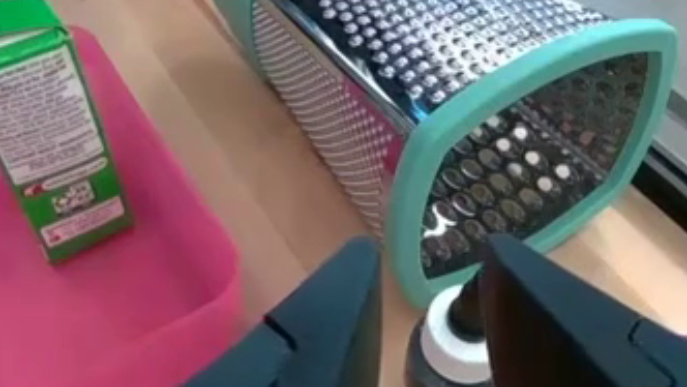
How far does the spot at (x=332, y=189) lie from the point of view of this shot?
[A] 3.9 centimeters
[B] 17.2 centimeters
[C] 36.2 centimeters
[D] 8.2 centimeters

C

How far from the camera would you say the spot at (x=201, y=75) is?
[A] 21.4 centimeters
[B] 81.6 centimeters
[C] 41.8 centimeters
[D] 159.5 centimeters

C

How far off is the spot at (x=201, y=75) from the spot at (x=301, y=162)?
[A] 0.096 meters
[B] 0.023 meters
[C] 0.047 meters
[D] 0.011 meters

A

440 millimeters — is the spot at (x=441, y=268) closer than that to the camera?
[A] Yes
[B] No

A

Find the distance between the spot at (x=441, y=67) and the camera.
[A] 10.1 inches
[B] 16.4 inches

A

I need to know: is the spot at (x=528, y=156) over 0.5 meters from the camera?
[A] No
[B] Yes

A

